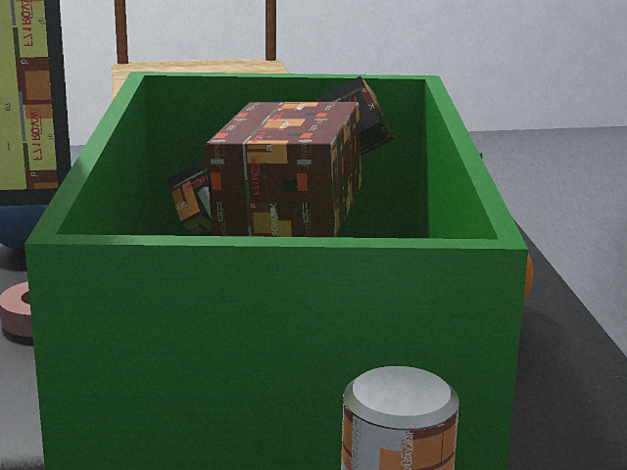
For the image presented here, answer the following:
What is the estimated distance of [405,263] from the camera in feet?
1.840

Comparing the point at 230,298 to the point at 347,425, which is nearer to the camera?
the point at 347,425

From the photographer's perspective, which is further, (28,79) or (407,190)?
(407,190)

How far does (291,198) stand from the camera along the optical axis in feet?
2.306

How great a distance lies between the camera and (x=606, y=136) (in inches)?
150.67

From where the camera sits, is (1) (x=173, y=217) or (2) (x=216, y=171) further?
(1) (x=173, y=217)

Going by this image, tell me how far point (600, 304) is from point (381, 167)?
5.707ft

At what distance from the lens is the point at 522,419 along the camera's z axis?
725 millimetres

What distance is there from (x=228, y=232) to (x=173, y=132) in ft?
0.722

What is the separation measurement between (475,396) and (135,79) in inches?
16.90

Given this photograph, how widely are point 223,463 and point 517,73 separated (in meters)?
3.367

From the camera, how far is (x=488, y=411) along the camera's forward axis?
0.595 meters

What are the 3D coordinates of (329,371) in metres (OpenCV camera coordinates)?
(0.009, 0.074, 0.584)

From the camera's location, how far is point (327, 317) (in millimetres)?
572

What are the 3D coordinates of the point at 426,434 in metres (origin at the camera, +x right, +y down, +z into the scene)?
(0.050, 0.088, 0.474)

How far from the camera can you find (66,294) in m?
0.565

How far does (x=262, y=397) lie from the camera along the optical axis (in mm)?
589

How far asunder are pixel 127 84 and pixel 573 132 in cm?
320.0

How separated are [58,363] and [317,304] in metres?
0.144

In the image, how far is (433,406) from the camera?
0.480 meters

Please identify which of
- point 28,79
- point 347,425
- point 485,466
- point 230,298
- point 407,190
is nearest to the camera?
point 347,425

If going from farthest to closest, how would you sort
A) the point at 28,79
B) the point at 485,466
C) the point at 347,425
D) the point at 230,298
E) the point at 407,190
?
the point at 407,190
the point at 28,79
the point at 485,466
the point at 230,298
the point at 347,425

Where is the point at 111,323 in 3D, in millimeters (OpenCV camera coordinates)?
(-107, 47, 571)
